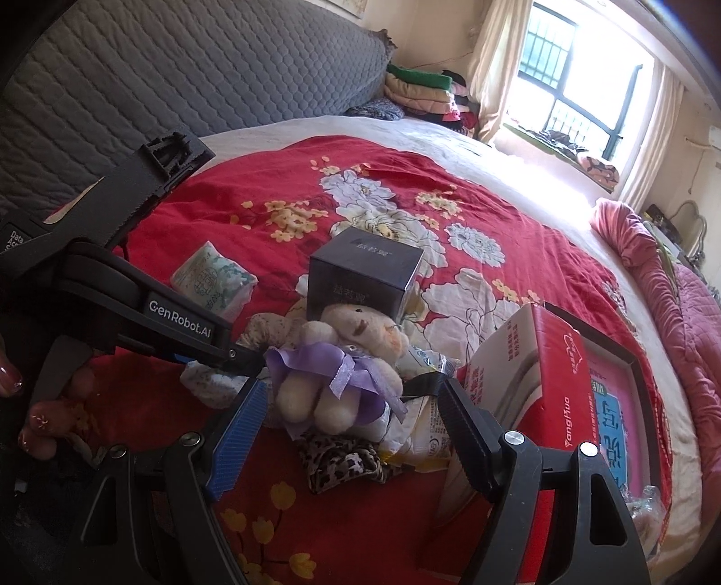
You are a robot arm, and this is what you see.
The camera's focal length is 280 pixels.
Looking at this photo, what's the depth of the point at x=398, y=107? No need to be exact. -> 1.3 m
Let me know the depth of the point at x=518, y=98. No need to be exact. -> 2.1 m
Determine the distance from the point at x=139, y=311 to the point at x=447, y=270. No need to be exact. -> 0.3 m
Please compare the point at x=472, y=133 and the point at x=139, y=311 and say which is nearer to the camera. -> the point at x=139, y=311
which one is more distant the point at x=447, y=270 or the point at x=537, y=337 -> the point at x=447, y=270
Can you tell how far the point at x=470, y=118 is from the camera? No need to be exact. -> 1.8 m
